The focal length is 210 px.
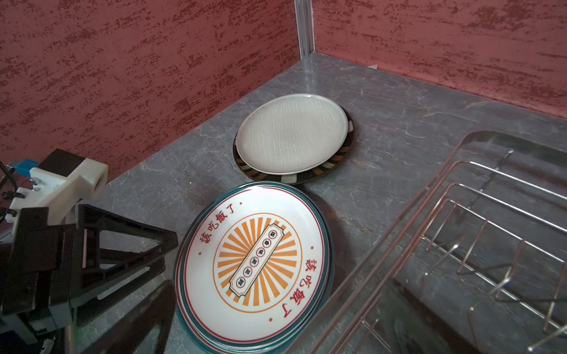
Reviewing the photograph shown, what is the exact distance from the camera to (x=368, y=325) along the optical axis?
0.225 meters

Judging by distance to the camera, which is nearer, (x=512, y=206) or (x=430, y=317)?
(x=430, y=317)

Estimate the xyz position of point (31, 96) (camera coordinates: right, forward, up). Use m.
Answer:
(-0.446, 0.350, 0.133)

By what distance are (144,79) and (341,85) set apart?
443 millimetres

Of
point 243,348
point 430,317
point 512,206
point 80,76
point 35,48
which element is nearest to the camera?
point 430,317

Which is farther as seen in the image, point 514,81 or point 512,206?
point 514,81

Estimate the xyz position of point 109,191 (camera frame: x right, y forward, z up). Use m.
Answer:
(-0.369, 0.430, -0.030)

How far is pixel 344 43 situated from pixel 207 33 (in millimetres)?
357

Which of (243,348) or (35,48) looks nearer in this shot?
(243,348)

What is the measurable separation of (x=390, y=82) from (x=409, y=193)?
27.7 centimetres

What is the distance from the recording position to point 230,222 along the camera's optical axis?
0.302 metres

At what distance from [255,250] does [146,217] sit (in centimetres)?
23.2

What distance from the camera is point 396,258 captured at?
25.7 centimetres

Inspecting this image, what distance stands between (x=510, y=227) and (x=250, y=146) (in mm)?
372

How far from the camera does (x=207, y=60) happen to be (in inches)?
20.03

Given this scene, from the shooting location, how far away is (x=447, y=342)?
0.066 meters

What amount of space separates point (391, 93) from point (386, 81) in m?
0.047

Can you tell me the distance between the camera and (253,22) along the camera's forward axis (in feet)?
1.761

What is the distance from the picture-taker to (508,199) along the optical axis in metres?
0.275

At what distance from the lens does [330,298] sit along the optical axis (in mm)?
225

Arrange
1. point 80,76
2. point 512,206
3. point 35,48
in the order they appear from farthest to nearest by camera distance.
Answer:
point 80,76
point 35,48
point 512,206

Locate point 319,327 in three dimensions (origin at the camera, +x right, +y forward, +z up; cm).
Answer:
(3.8, 23.2, -15.2)

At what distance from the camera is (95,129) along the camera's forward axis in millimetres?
431
